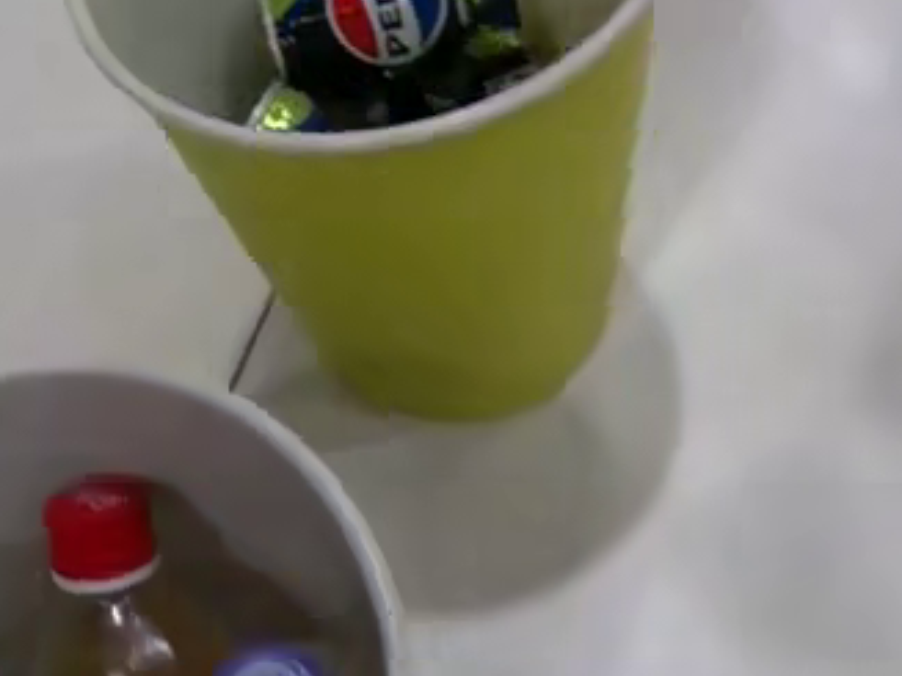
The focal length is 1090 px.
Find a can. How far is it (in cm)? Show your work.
Pixel: (437, 26)
Opposite edges: (279, 65), (520, 5)
Span in the image = sqrt((520 - 279)^2 + (65 - 5)^2) = 248 px
Physical span ≈ 10.2 cm
Depth = focal length * physical span / span in the image = 1090 * 10.2 / 248 = 44.8 cm
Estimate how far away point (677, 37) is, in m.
0.62
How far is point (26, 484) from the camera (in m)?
0.33
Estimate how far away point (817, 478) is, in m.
0.50
